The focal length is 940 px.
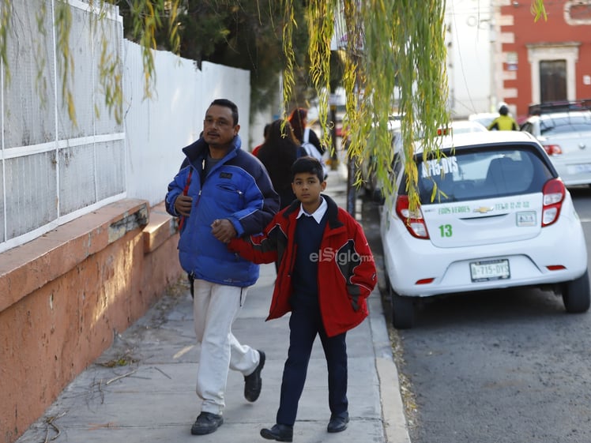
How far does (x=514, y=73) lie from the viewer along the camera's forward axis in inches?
1727

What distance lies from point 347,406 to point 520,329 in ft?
10.1

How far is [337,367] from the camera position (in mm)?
5443

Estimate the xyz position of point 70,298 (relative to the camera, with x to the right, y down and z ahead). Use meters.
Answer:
(-1.52, 0.52, 6.38)

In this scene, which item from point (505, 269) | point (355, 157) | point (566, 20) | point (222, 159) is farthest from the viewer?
point (566, 20)

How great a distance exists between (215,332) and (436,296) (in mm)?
3386

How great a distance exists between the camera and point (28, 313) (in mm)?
5524

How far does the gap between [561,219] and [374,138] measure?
4.91 meters

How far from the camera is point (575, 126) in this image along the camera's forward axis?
58.9ft

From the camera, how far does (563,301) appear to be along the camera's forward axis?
859 centimetres

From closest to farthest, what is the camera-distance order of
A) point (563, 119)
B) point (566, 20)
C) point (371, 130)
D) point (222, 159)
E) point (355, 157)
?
point (371, 130) < point (355, 157) < point (222, 159) < point (563, 119) < point (566, 20)

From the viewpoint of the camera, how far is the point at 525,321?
8428 millimetres

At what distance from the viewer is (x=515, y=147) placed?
27.5 ft

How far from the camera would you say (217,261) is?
5530 millimetres

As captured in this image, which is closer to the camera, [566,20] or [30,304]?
[30,304]

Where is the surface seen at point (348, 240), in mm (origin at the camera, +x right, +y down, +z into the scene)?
(292, 105, 5227)

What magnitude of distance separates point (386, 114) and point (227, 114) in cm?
202

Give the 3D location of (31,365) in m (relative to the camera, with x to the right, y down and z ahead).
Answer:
(-1.57, 0.86, 5.63)

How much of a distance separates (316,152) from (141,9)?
6.32 meters

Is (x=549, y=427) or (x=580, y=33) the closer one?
(x=549, y=427)

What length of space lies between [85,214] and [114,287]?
2.26 ft

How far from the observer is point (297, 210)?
17.5ft

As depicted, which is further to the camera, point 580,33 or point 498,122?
point 580,33
